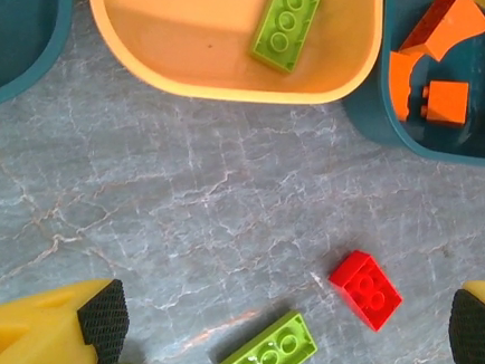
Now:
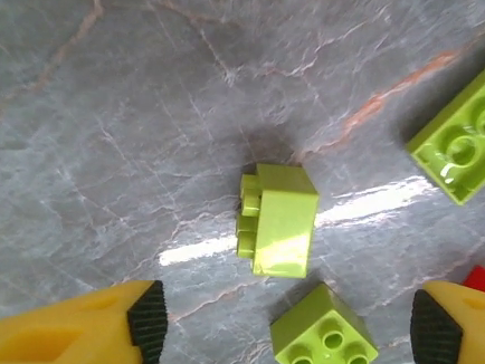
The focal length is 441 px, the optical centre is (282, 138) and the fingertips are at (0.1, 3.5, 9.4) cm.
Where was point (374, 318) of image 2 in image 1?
out of view
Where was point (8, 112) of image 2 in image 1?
out of view
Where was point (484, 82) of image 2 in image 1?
[270, 333]
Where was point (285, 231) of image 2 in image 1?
out of view
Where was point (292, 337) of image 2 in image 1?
out of view
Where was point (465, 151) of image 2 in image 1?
out of view
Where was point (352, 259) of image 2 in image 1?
out of view
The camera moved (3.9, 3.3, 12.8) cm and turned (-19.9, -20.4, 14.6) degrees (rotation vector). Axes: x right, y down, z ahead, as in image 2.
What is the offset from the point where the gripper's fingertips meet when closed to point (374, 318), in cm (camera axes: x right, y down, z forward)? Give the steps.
Match in image 1: out of view, so can't triangulate
Depth ≈ 19.8 cm
Right of the camera = (x − centre x) × depth / focal length = (374 − 282) × 19.8 / 441 = 4.1 cm
Down from the camera = (y − centre y) × depth / focal length = (318 − 138) × 19.8 / 441 = 8.1 cm
From the fingertips = (right, down, depth) − fingertips = (4.1, 8.1, 19.8) − (0.1, 3.5, 9.4) = (4.0, 4.6, 10.4) cm
Between the fingers? no
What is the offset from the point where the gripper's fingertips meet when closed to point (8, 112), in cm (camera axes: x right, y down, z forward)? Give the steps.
Match in image 1: out of view, so can't triangulate
Depth ≈ 15.7 cm
Right of the camera = (x − centre x) × depth / focal length = (8 − 282) × 15.7 / 441 = -9.8 cm
Down from the camera = (y − centre y) × depth / focal length = (112 − 138) × 15.7 / 441 = -0.9 cm
From the fingertips = (right, down, depth) − fingertips = (-9.8, -0.9, 15.7) − (0.1, 3.5, 9.4) = (-9.9, -4.4, 6.3) cm
Between the fingers? no
